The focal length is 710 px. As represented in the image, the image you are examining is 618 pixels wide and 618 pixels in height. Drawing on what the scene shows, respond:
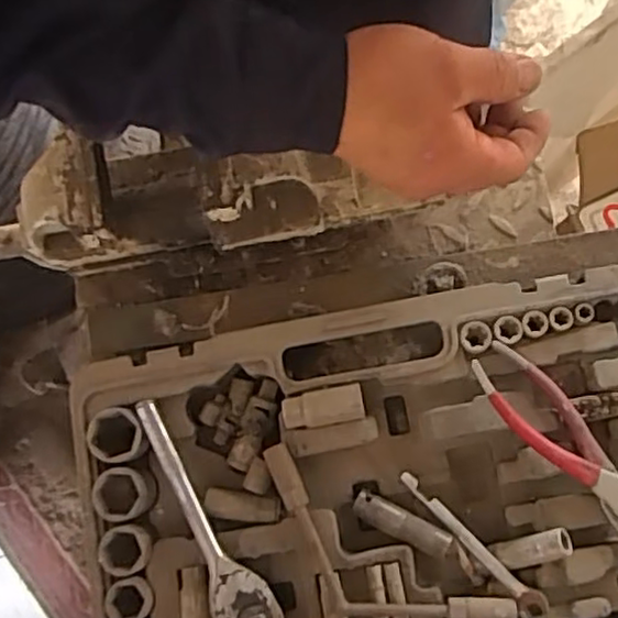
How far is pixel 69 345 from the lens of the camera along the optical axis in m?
1.39

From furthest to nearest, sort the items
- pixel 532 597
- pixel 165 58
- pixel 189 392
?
pixel 189 392 > pixel 532 597 > pixel 165 58

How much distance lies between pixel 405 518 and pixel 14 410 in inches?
44.88

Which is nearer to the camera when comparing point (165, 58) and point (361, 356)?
point (165, 58)

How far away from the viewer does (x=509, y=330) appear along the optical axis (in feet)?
1.77

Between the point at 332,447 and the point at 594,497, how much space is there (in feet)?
0.66

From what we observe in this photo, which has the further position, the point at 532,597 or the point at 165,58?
the point at 532,597

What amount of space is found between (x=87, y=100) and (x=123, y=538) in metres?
0.34

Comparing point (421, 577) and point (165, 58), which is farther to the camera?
point (421, 577)

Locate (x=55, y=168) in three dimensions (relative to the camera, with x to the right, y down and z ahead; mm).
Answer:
(-173, -96, 518)

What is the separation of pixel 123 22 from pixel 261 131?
3.00 inches

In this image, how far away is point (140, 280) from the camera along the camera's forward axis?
63.3cm

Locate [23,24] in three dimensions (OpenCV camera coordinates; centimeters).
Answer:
(-12.1, -12.1, 32.4)

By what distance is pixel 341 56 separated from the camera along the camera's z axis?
34.9cm

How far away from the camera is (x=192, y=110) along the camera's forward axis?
355mm

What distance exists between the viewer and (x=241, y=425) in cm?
57.3

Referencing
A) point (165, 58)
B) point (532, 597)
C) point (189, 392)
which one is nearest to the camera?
point (165, 58)

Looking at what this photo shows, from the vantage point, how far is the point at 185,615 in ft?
1.76

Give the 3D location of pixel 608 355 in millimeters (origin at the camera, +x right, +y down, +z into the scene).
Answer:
(234, 37, 535)

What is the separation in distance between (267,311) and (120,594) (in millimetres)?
248

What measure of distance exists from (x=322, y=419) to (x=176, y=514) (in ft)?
0.47

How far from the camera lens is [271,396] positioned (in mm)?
573

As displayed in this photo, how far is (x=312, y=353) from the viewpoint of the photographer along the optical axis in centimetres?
59.9
